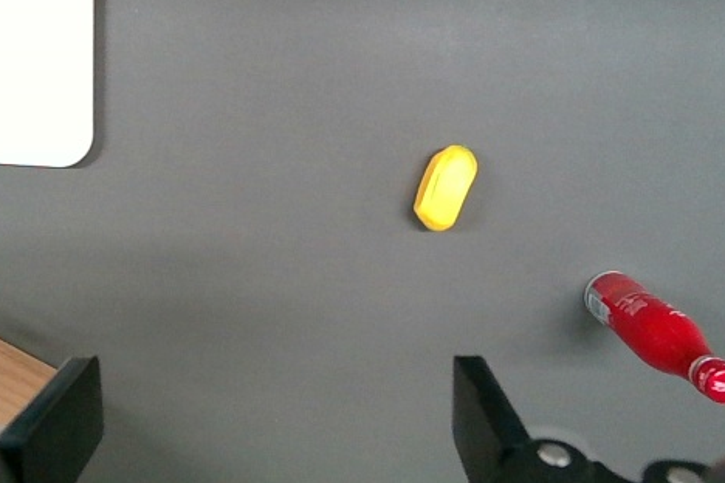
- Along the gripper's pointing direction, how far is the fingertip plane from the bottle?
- 12.0in
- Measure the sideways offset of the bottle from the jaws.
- right 11.4in
